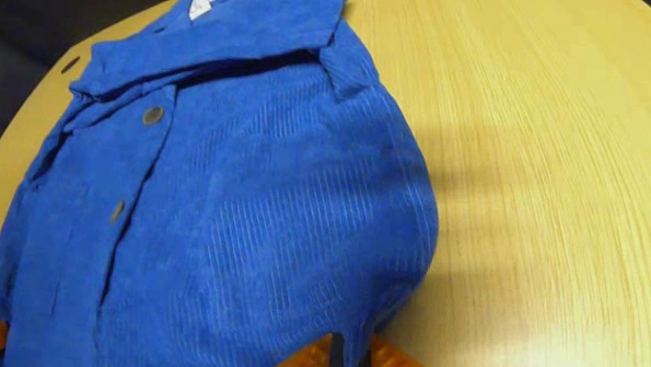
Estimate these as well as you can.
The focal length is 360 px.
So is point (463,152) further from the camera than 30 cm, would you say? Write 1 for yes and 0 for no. 0
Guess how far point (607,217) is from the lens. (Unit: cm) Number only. 14.7
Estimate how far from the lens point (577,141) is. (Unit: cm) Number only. 17.9
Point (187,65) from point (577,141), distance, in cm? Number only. 32.2
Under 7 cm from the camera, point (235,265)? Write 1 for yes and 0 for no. 0
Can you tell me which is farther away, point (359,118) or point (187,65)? point (187,65)
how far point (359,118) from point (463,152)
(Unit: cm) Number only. 6.8
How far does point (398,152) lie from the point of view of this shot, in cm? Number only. 18.6
